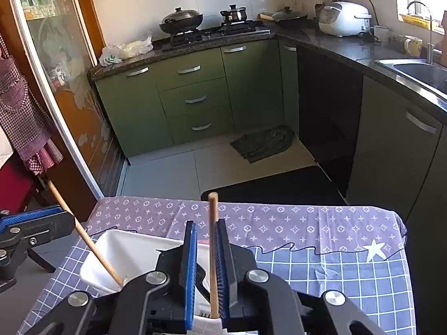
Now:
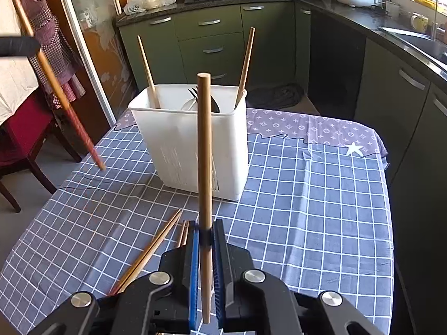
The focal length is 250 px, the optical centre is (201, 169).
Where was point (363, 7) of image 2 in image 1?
[351, 35]
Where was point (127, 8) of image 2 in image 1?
[103, 59]
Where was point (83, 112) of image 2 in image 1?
[61, 180]
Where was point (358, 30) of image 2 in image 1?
[351, 66]
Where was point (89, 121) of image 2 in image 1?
[69, 191]
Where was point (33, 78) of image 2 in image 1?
[6, 145]
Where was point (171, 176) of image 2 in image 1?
hidden
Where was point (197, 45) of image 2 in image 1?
[178, 96]
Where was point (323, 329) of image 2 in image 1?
on the gripper
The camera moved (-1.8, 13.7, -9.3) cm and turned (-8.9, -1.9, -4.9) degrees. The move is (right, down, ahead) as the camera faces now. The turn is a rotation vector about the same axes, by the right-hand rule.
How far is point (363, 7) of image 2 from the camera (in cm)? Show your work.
Same point in image 1: (351, 35)
Lens distortion: too large to triangulate
Depth ≈ 104.3 cm
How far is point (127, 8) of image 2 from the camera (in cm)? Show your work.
Same point in image 1: (103, 59)
Lens distortion: too large to triangulate
Depth ≈ 158.0 cm
